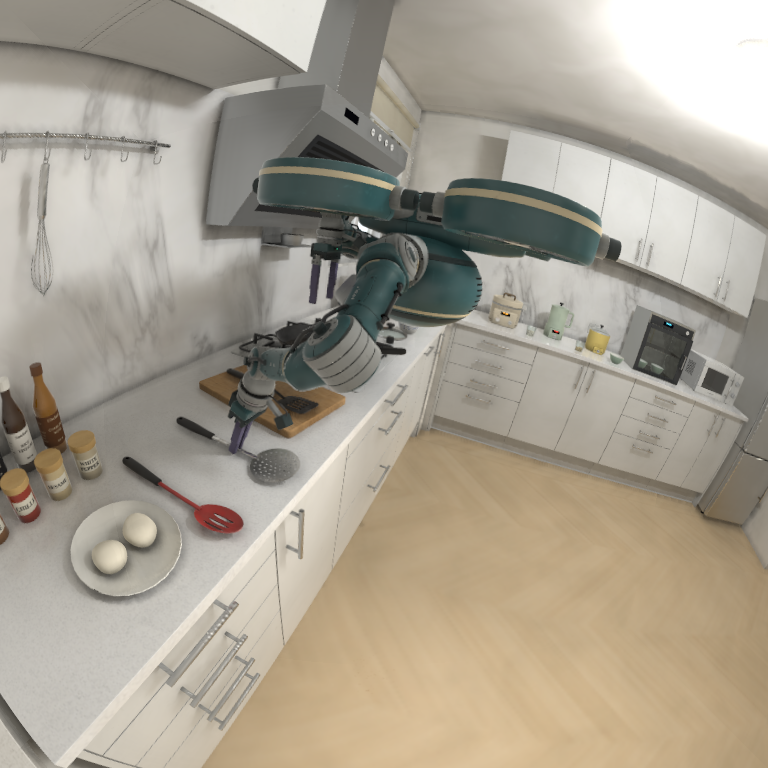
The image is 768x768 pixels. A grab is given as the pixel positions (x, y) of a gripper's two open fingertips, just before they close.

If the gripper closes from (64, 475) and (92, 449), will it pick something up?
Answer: No

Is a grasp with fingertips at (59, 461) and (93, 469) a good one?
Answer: No

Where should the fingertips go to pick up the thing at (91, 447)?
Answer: [[68, 457], [101, 445]]

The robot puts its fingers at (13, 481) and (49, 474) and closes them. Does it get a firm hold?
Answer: No

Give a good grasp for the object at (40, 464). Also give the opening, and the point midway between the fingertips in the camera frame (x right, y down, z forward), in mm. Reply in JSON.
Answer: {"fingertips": [[35, 478], [68, 463]], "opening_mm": 78, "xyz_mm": [-617, 162, 448]}

